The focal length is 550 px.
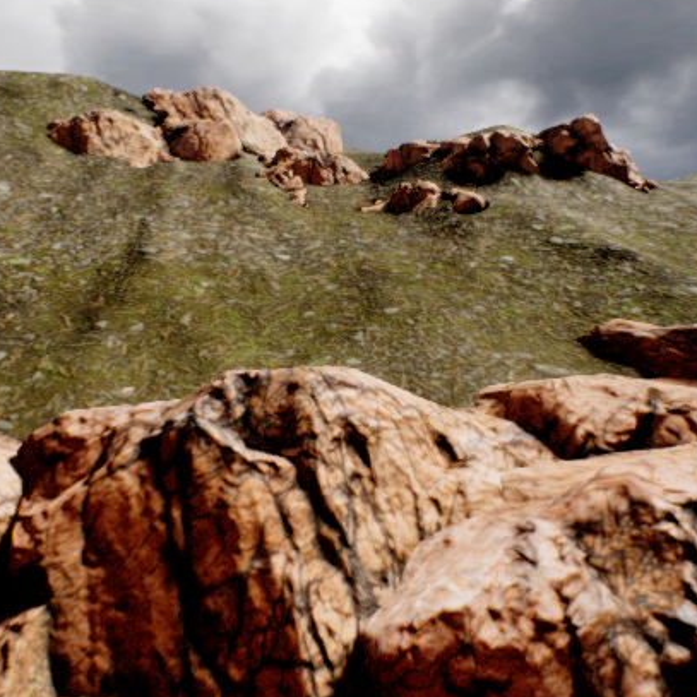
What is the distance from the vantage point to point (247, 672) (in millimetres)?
18045

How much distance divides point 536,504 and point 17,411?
27.6 metres

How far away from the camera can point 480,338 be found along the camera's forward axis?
37.5 meters

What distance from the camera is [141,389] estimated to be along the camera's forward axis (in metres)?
33.5

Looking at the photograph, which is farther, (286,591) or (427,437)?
(427,437)

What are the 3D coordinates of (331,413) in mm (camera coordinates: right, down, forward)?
(-697, 2469, 22614)

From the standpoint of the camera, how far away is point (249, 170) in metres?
67.9

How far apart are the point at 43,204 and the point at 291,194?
26563 millimetres

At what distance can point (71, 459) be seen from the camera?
23.5 meters

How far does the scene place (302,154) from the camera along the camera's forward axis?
7189 centimetres

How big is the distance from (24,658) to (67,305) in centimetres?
2843

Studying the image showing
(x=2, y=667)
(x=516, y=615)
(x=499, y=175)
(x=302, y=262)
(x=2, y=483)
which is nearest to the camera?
(x=516, y=615)

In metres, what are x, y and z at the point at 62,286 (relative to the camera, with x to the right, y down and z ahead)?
(-23.11, -5.18, 43.91)

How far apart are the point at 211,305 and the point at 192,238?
13.0 metres

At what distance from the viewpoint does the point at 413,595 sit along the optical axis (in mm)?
18236

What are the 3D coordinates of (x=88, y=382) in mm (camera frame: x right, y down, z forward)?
(-15834, 1874, 33861)

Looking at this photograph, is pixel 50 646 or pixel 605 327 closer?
pixel 50 646

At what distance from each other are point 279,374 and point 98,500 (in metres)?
8.25

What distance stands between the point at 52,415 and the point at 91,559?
13.8 metres

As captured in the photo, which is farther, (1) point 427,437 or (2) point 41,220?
(2) point 41,220

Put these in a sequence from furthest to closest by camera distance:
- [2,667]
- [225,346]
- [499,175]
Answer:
[499,175], [225,346], [2,667]

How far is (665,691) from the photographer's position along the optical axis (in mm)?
15039

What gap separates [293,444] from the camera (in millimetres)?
21669
